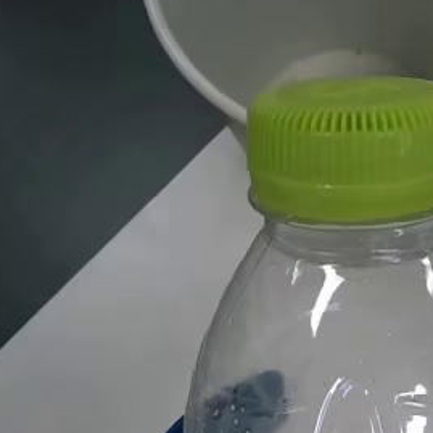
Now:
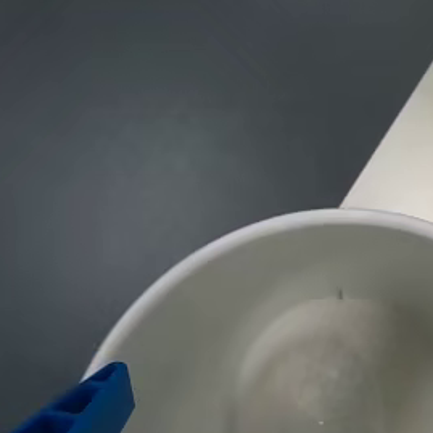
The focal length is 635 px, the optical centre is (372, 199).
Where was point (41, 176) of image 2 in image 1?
[79, 91]
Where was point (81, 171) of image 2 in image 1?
[116, 92]
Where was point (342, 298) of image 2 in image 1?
[359, 54]
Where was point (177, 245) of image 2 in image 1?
hidden
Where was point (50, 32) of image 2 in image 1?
out of view
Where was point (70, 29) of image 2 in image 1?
out of view
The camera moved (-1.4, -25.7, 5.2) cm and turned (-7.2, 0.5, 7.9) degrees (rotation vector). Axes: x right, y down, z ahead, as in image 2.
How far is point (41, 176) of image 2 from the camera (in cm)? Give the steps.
Match in image 1: (79, 91)
Lens distortion: small
With the camera's turn undone = (79, 91) rotated by (7.2, -0.5, -7.9) degrees = (47, 50)
Disparity in y = 50 - 176 = -126 px
Pixels from centre = 50 - 199 = -149 px
Depth = (focal length * move down - pixels from centre * move ahead) / disparity = (635 * (-25.7) - (-149) * 5.2) / (-126) = (-16319.5 - (-774.8)) / (-126) = -15544.7 / (-126) = 123.4 cm
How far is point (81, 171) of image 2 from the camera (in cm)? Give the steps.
Match in image 1: (116, 92)
Lens distortion: small
With the camera's turn undone = (116, 92) rotated by (7.2, -0.5, -7.9) degrees = (84, 46)
Disparity in y = 46 - 171 = -125 px
Pixels from centre = 46 - 199 = -153 px
Depth = (focal length * move down - pixels from centre * move ahead) / disparity = (635 * (-25.7) - (-153) * 5.2) / (-125) = (-16319.5 - (-795.6)) / (-125) = -15523.9 / (-125) = 124.2 cm
